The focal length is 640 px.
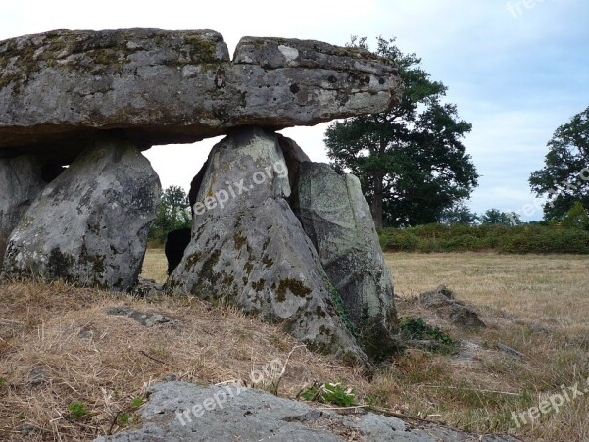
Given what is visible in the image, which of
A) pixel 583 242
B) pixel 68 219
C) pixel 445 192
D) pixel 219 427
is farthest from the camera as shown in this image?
pixel 445 192

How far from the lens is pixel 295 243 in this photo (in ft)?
24.4

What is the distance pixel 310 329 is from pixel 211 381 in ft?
7.39

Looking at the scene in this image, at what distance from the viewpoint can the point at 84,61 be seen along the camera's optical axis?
8.00 m

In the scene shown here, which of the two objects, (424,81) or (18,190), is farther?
(424,81)

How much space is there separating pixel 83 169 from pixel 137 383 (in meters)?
5.00

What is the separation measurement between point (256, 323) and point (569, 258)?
19917 mm

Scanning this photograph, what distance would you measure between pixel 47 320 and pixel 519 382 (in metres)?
5.02

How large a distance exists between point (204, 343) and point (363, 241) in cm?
349

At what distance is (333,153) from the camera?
3670 cm

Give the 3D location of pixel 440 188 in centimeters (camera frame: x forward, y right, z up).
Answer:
(3449, 776, 172)

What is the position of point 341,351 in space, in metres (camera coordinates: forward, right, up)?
(6.63, 0.48, -1.35)

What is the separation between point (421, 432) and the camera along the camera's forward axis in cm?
413

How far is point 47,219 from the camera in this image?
8.23 m

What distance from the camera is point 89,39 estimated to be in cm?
805

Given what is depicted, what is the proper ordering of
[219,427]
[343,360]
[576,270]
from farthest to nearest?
[576,270] > [343,360] > [219,427]

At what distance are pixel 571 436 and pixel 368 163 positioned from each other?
28.6 meters

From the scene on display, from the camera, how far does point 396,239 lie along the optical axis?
2794cm

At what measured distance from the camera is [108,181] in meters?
8.31

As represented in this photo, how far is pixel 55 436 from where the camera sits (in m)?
3.78

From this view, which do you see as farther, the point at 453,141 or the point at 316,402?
the point at 453,141

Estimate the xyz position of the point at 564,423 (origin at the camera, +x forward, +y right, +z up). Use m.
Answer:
(5.19, 2.14, -1.61)

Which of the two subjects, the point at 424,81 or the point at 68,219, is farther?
the point at 424,81
